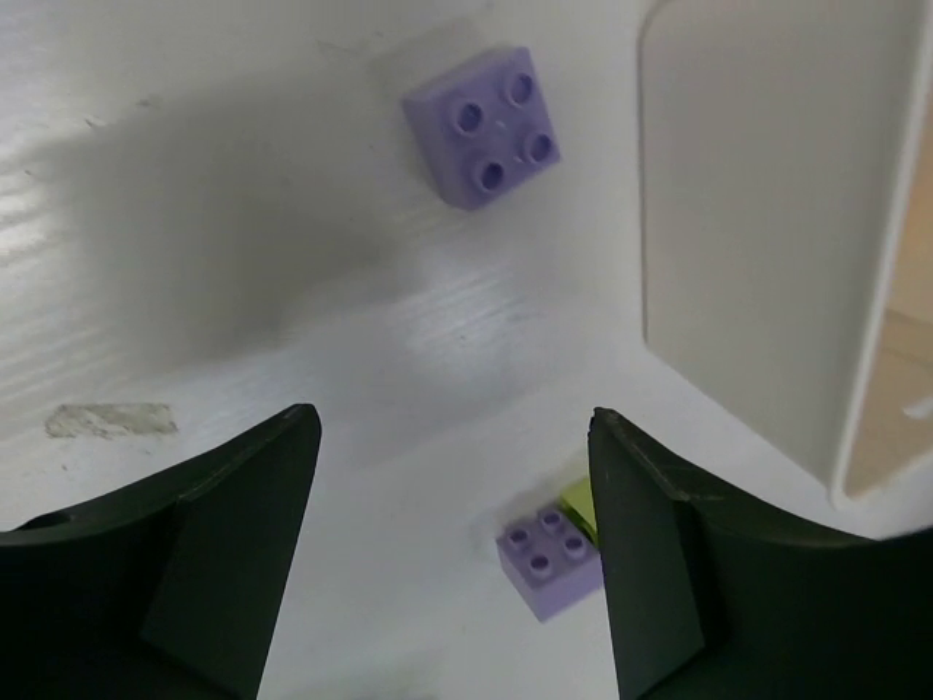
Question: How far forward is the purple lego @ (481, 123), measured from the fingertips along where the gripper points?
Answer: 54 millimetres ahead.

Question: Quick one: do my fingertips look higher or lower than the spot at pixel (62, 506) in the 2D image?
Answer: In the 2D image, the fingertips appear higher than the spot at pixel (62, 506).

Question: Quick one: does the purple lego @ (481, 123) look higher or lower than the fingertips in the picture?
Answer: The purple lego @ (481, 123) is higher in the picture.

